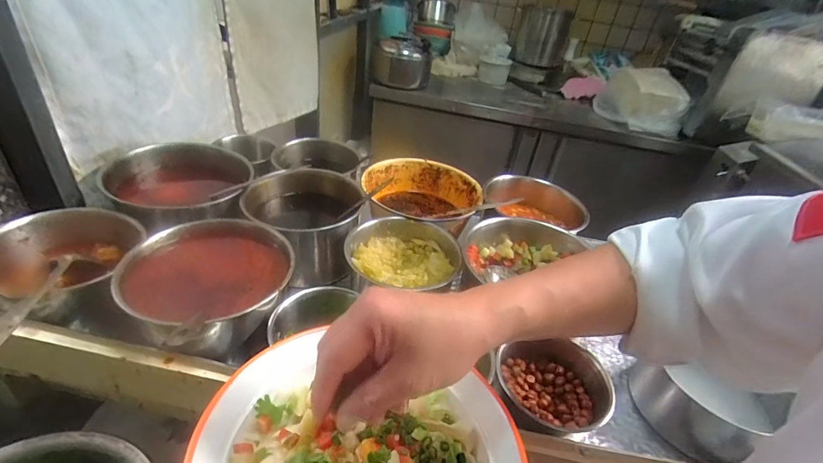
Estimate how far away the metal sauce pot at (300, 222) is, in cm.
60.8
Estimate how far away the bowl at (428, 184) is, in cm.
69.5
